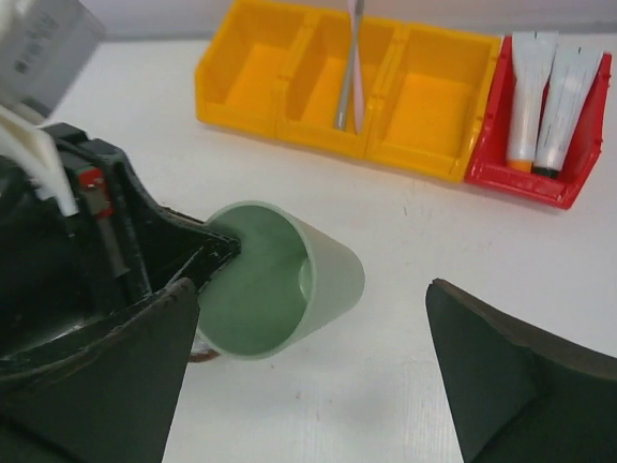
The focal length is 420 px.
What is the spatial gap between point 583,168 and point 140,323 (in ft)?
1.584

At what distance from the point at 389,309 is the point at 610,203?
292 mm

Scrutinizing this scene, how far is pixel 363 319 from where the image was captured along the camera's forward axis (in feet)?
1.543

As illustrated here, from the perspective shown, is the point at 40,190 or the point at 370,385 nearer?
the point at 40,190

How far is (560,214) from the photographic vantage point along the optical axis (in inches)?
19.10

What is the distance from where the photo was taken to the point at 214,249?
245 millimetres

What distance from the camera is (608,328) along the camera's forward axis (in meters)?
0.431

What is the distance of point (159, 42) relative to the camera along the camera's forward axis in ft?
2.252

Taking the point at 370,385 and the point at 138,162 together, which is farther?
the point at 138,162

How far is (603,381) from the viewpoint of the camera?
0.059m

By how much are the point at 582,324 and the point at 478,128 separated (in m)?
0.240

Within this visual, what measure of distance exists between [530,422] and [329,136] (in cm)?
47.0

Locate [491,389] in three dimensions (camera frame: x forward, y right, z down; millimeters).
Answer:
(96, 43, 37)

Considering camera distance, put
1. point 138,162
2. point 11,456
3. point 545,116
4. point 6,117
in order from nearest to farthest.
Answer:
1. point 11,456
2. point 6,117
3. point 545,116
4. point 138,162

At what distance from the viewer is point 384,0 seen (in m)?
0.603

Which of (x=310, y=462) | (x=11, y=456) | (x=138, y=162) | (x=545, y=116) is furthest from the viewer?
(x=138, y=162)

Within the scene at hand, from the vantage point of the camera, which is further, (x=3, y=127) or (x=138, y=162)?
(x=138, y=162)

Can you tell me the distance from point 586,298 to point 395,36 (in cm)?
37.9

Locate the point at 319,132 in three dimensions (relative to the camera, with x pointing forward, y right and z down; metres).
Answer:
(0.524, 0.014, -0.124)

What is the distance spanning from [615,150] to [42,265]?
60.6 centimetres

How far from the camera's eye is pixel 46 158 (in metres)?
0.149

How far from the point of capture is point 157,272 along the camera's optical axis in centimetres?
21.1

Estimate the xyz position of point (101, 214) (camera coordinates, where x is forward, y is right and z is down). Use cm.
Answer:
(16.0, -7.9, -0.6)
